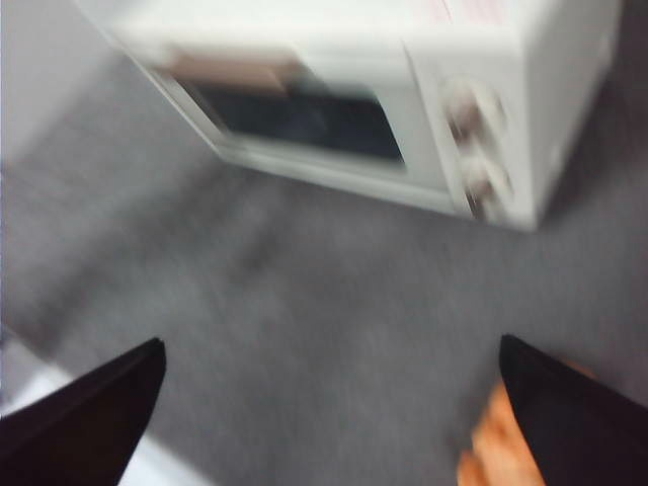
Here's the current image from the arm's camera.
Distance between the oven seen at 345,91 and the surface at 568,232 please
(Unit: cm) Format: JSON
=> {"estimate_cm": 20.8}
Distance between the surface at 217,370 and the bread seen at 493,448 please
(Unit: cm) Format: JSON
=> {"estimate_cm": 24.7}
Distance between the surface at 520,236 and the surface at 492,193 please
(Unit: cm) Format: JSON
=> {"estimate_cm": 7.0}
